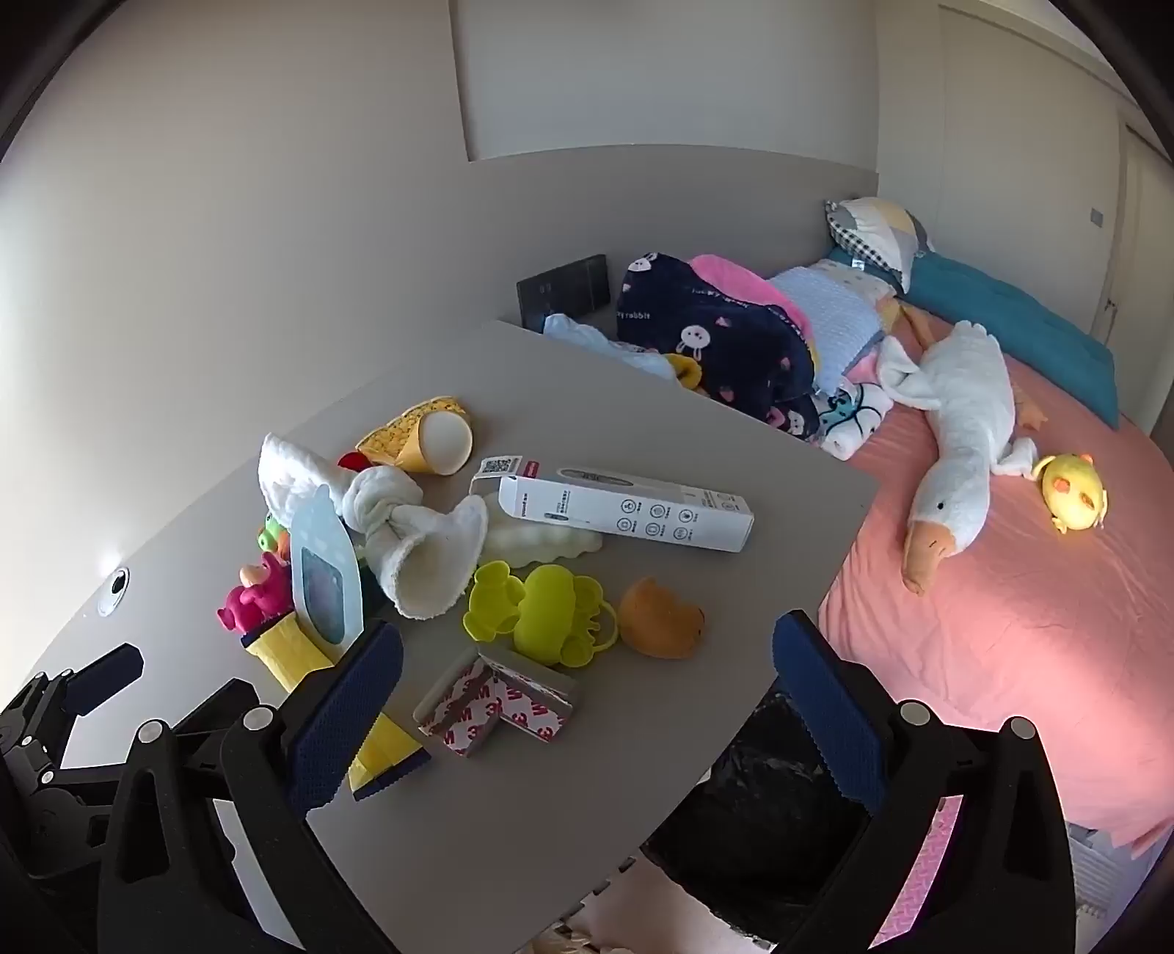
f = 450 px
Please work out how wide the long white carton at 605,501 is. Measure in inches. 1.4 in
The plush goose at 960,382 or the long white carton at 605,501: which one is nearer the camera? the long white carton
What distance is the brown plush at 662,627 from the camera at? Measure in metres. 0.216 m
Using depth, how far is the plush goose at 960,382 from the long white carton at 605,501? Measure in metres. 0.902 m
